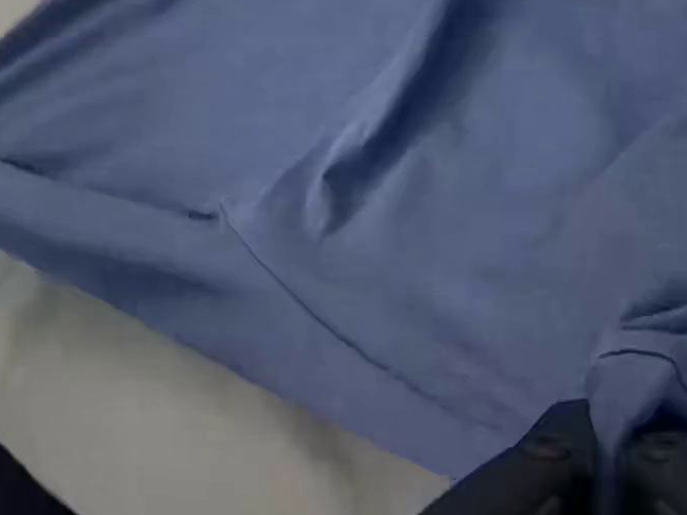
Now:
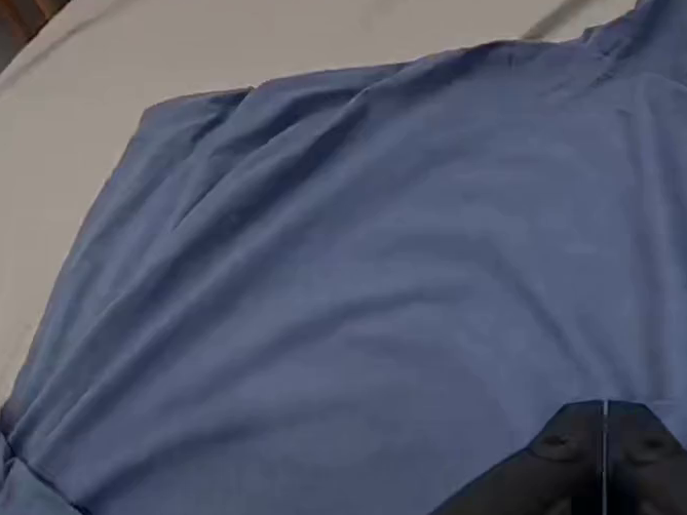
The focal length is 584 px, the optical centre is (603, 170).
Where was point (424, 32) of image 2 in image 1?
out of view
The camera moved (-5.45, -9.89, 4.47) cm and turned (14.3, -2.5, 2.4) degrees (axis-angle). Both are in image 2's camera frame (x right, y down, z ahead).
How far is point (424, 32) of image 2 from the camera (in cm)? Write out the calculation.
Match in image 1: out of view, so can't triangulate
Depth ~ 48.9 cm
